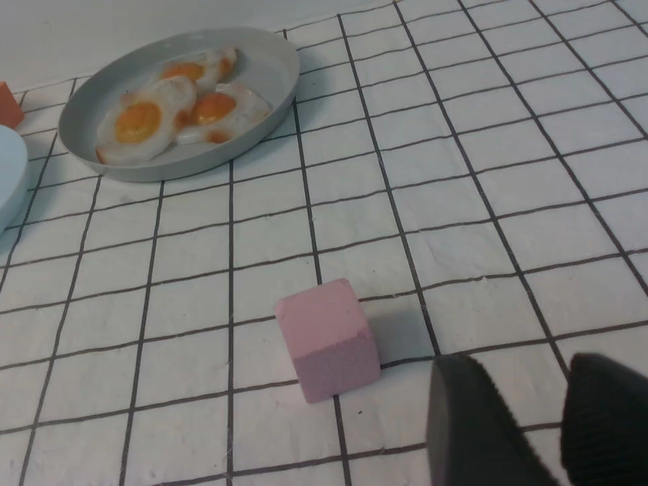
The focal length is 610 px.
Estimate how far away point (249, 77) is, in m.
0.486
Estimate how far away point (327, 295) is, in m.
0.267
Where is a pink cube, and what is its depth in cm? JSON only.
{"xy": [327, 341], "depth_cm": 25.0}
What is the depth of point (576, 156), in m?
0.345
